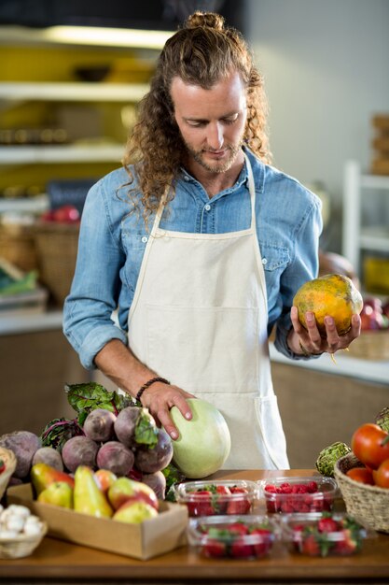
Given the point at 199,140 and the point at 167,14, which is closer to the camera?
the point at 199,140

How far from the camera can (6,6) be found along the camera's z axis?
19.3 ft

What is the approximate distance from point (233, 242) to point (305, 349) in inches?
12.3

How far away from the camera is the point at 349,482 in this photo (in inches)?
66.7

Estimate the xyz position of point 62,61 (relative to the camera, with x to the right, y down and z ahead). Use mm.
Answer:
(-991, -1740, 7039)

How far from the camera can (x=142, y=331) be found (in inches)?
91.7

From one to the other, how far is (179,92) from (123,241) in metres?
0.41

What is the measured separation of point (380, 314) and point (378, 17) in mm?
3666

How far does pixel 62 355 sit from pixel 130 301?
6.61 feet

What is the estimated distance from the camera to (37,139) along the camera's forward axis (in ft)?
20.8

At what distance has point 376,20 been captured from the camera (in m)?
6.53

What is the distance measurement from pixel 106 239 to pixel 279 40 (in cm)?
517

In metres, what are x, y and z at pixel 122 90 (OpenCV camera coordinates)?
(-0.51, -1.44, 6.67)

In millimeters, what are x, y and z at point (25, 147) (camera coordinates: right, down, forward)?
(-1128, -969, 6242)

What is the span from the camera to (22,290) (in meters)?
4.23

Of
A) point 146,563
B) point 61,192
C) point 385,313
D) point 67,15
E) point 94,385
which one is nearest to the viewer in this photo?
point 146,563

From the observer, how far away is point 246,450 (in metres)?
2.30

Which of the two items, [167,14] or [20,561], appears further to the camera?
[167,14]

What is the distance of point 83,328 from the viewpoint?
228cm

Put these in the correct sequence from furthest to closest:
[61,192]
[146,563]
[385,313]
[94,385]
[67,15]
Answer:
[67,15], [61,192], [385,313], [94,385], [146,563]

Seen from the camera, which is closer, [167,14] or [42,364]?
[42,364]

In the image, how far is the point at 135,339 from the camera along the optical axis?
7.73 feet

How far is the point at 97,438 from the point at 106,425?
0.03 meters
